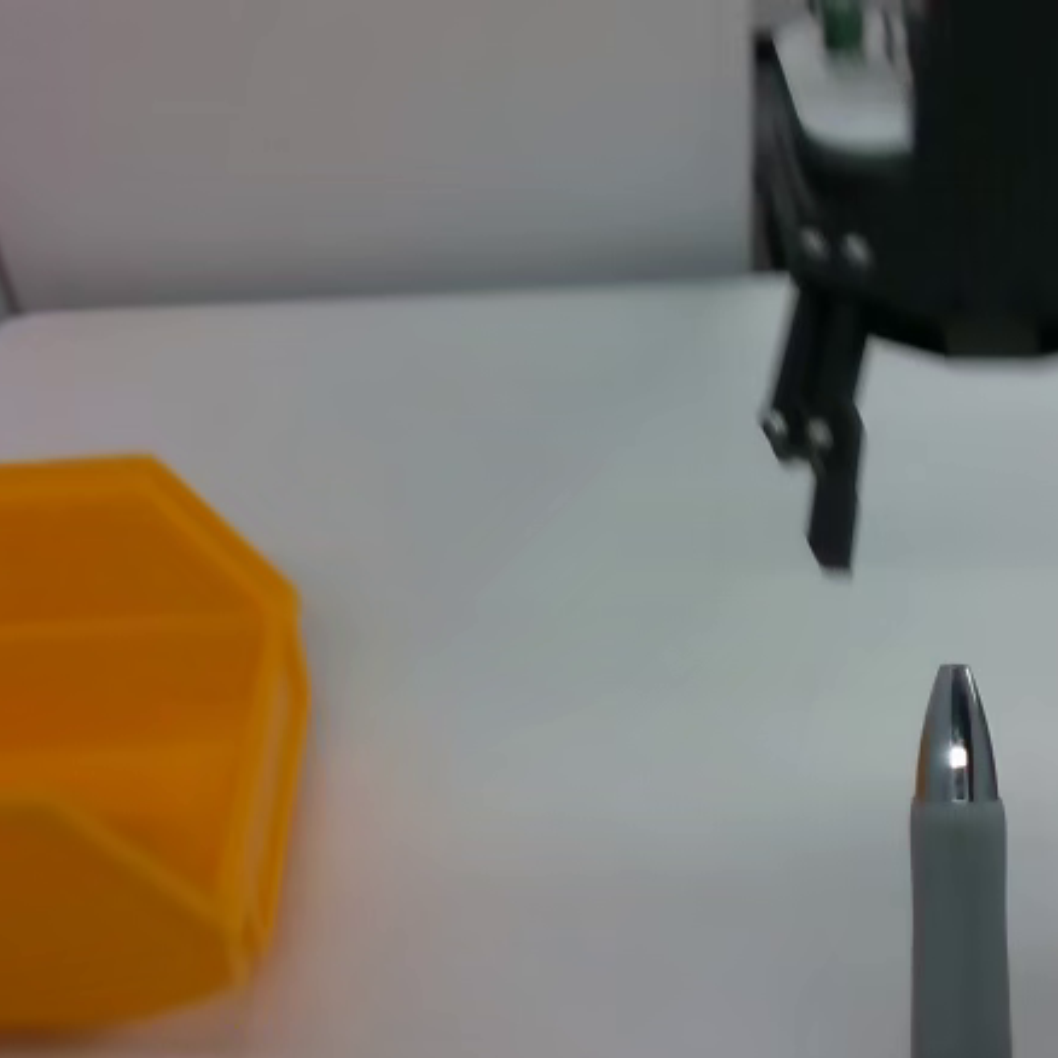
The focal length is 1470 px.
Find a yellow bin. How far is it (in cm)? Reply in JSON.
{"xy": [76, 694], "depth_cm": 50.7}
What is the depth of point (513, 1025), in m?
0.443
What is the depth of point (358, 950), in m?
0.465
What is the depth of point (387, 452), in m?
0.656
